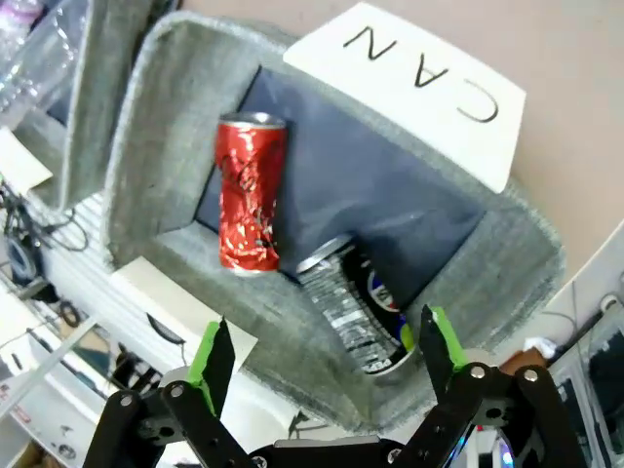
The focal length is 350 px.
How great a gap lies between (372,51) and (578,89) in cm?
17.0

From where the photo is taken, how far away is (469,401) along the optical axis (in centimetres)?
8.4

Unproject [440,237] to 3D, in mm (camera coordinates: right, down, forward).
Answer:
(104, -2, 274)

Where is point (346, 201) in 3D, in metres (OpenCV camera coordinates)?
(0.028, -0.031, 0.286)

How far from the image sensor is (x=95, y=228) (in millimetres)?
601

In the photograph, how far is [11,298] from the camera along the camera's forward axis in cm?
66.5

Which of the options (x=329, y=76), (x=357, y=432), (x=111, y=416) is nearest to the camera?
(x=111, y=416)

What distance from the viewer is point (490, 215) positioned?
250 mm

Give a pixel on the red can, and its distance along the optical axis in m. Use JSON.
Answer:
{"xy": [249, 195], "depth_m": 0.253}

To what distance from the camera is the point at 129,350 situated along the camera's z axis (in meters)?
0.758

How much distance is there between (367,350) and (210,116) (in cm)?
23.0

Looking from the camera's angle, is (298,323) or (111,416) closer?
(111,416)

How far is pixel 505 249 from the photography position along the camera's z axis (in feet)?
0.785

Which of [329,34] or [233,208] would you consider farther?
[233,208]

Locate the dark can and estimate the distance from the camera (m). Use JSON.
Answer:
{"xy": [356, 302], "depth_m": 0.279}

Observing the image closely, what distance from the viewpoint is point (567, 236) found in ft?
0.813

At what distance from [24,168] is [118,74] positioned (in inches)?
6.87

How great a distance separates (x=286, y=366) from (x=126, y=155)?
0.210 m

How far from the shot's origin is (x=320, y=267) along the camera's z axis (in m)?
0.279
